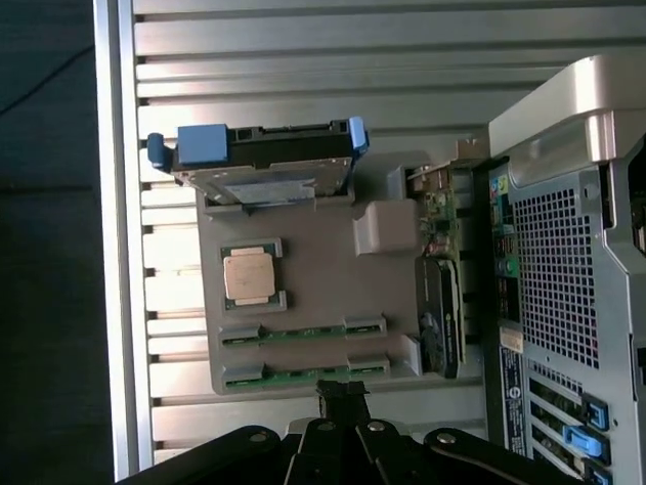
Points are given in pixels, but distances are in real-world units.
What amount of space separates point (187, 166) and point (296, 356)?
0.689ft

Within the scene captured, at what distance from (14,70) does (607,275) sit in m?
1.606

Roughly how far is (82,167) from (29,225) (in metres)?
0.238

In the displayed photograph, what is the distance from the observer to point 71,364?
1186 mm

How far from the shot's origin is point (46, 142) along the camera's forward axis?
4.011 feet

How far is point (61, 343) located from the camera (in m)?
1.188

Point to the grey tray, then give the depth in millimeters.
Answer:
[323,273], 366 millimeters

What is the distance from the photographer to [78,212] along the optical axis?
120.9 cm

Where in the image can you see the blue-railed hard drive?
(262,161)

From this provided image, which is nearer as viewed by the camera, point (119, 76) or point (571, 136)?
point (571, 136)

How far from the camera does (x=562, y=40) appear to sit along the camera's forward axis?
388mm

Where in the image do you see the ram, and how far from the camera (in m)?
(303, 376), 0.354 m

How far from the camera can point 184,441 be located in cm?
36.6

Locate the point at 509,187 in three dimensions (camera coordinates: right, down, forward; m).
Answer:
(0.152, -0.045, 0.329)

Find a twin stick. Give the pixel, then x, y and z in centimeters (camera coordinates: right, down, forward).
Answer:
(303, 332), at (-1.7, 7.9, 35.6)

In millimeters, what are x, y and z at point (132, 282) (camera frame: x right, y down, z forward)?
(-176, 37, 370)

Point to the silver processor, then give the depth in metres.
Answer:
[249, 275], 0.351 metres

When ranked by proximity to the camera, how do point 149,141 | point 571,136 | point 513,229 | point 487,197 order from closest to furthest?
point 149,141 < point 571,136 < point 513,229 < point 487,197

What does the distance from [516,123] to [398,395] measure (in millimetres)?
250

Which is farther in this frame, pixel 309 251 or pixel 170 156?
pixel 309 251

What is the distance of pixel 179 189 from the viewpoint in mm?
373

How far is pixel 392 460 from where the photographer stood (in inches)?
3.49
